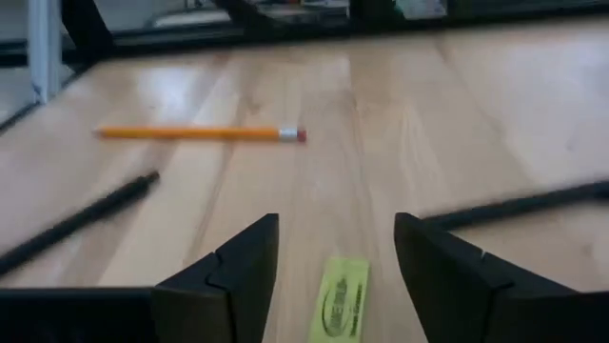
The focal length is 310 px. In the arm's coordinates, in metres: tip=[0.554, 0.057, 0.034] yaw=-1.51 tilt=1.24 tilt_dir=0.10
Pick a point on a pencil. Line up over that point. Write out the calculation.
Pencil: pixel (153, 132)
Spot straight below the gripper: (341, 291)
Offset right in the image ≈ -0.140 m
Offset up in the image ≈ 0.139 m
Image right, in the arm's axes = (cos(yaw), sin(yaw)) = (cos(-1.51), sin(-1.51)) = (0.061, -0.998)
Image up, in the arm's axes = (-sin(yaw), cos(yaw)) = (0.998, 0.061)
Move = offset right × image right + offset up × image up = -0.140 × (0.061, -0.998) + 0.139 × (0.998, 0.061) = (0.130, 0.148) m
Goal = tip + move = (0.554, 0.057) + (0.130, 0.148) = (0.684, 0.205) m
Length of the move = √(0.130² + 0.148²) = 0.197 m
Already lined up (within 0.02 m)? 0.197 ≥ 0.02, so no
